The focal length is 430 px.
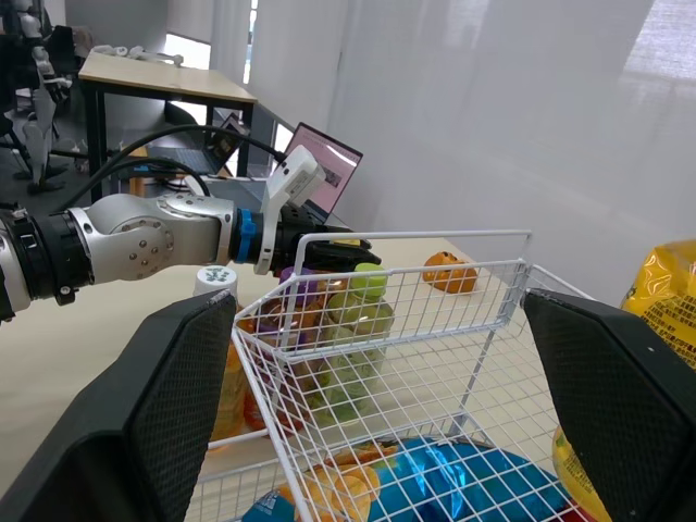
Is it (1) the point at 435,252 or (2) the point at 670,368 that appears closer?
(2) the point at 670,368

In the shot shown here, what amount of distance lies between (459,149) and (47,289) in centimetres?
85.6

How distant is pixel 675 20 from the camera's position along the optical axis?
0.642 meters

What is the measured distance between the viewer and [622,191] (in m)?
0.719

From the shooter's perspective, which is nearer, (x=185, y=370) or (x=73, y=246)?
(x=185, y=370)

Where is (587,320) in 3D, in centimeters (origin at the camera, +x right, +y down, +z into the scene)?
(4.4, 1.0, 7.7)

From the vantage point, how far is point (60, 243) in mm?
294

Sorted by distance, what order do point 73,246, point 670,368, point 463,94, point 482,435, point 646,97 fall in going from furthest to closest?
point 463,94 > point 646,97 > point 482,435 > point 73,246 > point 670,368

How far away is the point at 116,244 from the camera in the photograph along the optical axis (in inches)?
12.15

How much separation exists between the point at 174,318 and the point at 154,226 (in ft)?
0.914

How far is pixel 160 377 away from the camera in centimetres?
6.2

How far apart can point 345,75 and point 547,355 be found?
1372 mm

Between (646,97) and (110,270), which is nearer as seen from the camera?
(110,270)

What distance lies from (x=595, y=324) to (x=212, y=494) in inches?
12.96

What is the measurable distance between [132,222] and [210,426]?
0.272 metres

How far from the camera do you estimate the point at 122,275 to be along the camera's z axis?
32.6 cm

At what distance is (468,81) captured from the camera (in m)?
0.932

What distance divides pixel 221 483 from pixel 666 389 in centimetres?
34.0

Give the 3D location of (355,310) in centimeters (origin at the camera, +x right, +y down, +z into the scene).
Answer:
(0.5, 3.7, 33.1)

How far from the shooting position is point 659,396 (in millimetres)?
61

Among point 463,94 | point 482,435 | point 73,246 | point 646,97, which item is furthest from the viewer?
point 463,94

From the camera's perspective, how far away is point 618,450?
6.9 centimetres

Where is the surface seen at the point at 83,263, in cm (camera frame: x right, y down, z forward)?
(-19.1, 0.0, 30.4)
